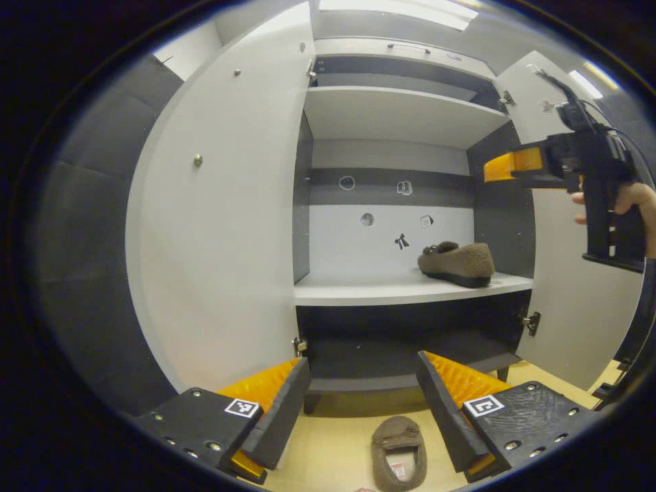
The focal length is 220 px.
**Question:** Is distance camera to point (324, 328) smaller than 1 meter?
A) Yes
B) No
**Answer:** A) Yes

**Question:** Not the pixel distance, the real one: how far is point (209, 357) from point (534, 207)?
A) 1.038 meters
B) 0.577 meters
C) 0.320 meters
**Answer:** B) 0.577 meters

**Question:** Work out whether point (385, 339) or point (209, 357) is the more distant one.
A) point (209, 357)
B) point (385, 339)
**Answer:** B) point (385, 339)

